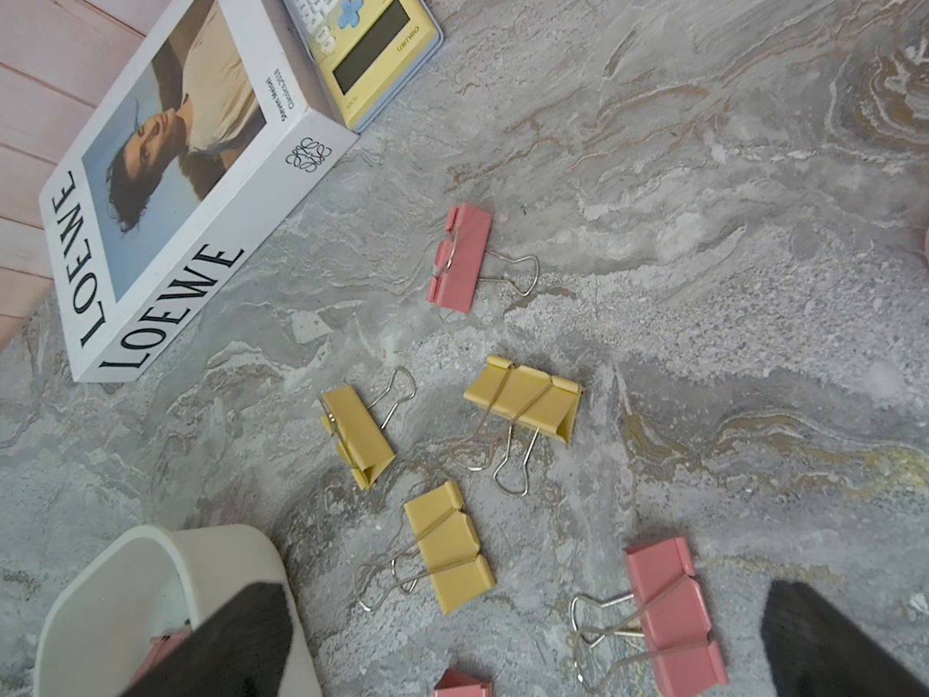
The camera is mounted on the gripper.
Question: does the gripper need to shift right to line up with the white storage box seen at (209, 143)
Answer: no

Question: Measured only along the gripper's pointing direction, how far away from the fingertips is the glossy pink binder clip seen at (666, 621), in centimetres? Number only.
Answer: 7.0

Question: Would a move to the left bring the gripper in line with the glossy pink binder clip seen at (666, 621)?
Answer: no

Question: How much higher or lower than the tool line is the glossy pink binder clip seen at (666, 621), as seen by the wrist camera, in centimetres?
Answer: down 10.4

Question: How far ahead of your fingertips is the white storage box seen at (209, 143), counting only the way the gripper faces, in centimetres? Number only.
Answer: 28.6

